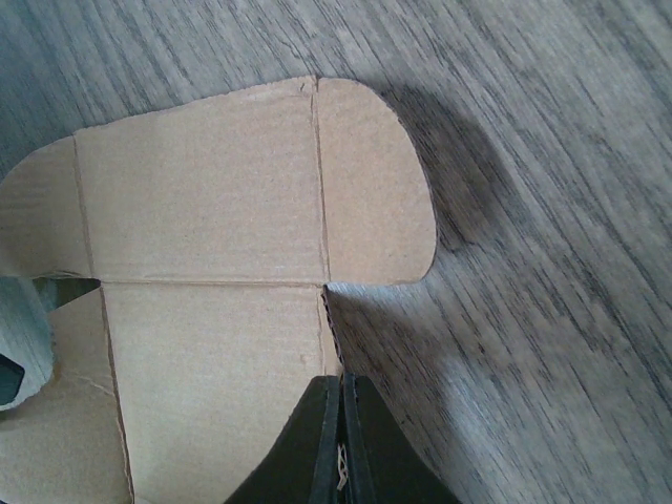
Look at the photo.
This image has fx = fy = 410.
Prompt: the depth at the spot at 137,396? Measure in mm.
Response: 163 millimeters

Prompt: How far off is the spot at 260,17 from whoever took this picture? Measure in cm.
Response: 12.0 centimeters

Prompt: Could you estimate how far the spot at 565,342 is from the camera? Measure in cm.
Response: 9.7 centimeters

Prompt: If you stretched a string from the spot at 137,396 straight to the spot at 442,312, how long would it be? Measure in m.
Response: 0.128 meters

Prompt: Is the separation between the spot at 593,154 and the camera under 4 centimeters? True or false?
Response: false

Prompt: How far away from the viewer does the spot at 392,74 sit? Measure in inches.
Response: 4.2 inches

